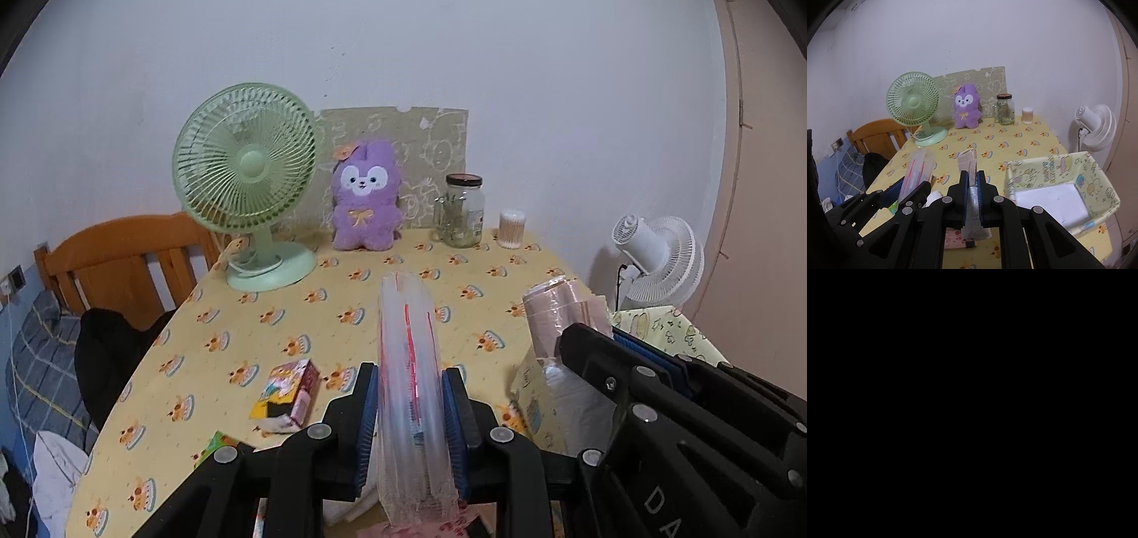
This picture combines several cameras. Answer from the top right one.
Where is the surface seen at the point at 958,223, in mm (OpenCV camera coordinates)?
(-8, 48, 65)

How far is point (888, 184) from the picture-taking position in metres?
0.357

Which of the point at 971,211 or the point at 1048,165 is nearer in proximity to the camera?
the point at 971,211

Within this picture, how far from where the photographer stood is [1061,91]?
1.849ft

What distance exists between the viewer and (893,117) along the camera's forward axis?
0.423 metres

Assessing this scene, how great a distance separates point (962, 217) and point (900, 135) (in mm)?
893

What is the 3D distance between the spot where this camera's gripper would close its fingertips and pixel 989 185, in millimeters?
34

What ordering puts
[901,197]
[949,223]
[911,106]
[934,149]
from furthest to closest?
[934,149] → [911,106] → [901,197] → [949,223]

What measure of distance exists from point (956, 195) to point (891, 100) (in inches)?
18.21

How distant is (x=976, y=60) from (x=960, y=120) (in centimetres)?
33.3

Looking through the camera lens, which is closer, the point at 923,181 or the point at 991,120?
the point at 923,181

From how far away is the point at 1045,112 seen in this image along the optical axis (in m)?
0.647

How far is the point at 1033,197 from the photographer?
0.238 metres

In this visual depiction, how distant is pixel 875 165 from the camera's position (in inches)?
27.74

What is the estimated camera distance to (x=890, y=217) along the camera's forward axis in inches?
9.69

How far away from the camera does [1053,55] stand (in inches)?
18.38

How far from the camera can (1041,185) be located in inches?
9.55

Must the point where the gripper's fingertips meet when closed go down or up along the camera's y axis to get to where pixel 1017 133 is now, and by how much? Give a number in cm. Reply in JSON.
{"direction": "up", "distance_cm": 7.3}

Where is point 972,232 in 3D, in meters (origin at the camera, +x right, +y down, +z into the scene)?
(0.001, 0.082, 0.096)

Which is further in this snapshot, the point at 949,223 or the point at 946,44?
the point at 946,44

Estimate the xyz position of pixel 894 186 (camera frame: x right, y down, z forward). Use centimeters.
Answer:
(-8.8, 5.1, 12.1)

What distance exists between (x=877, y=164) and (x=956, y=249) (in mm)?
844

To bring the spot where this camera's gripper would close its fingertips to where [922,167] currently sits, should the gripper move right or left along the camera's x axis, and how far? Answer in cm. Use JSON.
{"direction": "left", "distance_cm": 6.2}

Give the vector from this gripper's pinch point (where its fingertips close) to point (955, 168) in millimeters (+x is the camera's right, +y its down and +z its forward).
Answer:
(-53, 45, 262)

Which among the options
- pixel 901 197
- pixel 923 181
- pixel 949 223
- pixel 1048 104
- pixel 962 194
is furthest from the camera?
pixel 1048 104

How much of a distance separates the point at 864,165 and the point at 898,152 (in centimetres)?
47.7

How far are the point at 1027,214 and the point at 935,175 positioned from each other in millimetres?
347
